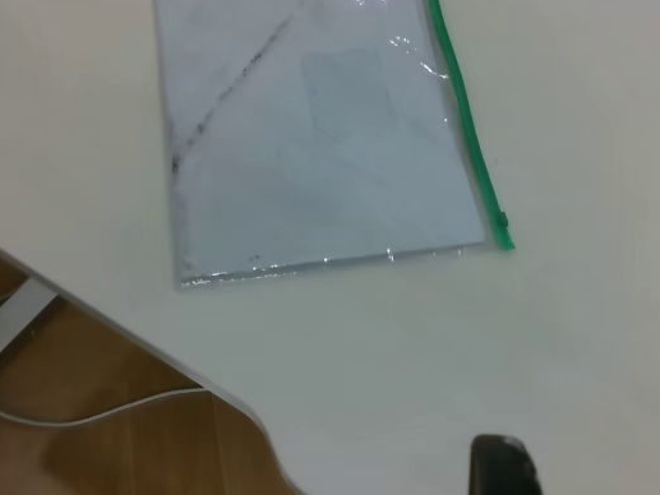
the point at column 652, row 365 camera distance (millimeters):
505
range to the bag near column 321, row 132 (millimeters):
601
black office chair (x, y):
Not in this picture.
